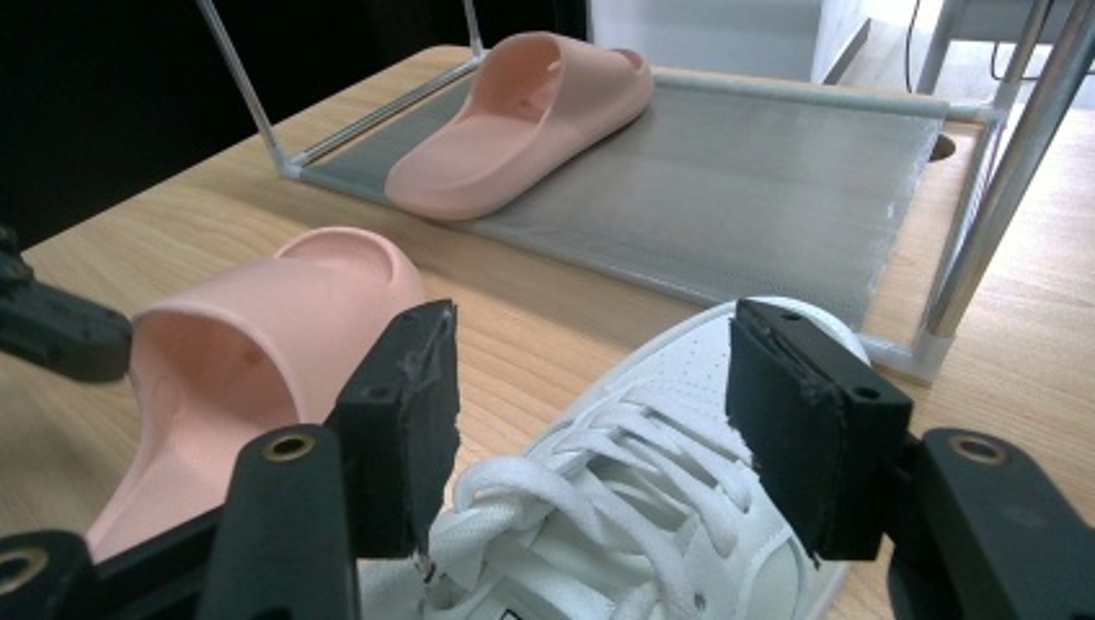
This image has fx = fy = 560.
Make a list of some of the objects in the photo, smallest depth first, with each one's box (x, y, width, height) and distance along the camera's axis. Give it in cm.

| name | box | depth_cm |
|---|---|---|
| pink slipper | [88, 227, 336, 334] | 28.5 |
| pink slipper | [385, 34, 268, 186] | 43.3 |

